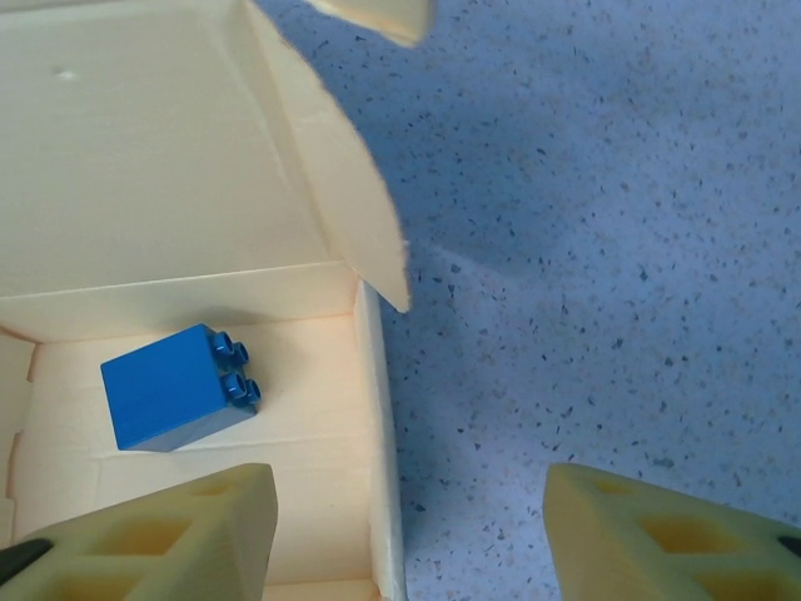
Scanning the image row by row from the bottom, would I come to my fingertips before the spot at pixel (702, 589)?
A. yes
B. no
B.

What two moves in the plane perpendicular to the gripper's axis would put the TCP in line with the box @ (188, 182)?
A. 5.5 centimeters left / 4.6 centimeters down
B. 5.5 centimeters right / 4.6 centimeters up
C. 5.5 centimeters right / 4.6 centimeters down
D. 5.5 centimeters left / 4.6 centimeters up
D.

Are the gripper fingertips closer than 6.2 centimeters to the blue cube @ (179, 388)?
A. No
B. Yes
A.

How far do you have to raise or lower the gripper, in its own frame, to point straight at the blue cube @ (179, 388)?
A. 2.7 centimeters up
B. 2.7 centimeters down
B.

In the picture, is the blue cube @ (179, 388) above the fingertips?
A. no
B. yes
B.

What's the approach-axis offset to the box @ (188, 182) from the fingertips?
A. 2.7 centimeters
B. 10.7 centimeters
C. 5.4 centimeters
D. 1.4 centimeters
C.

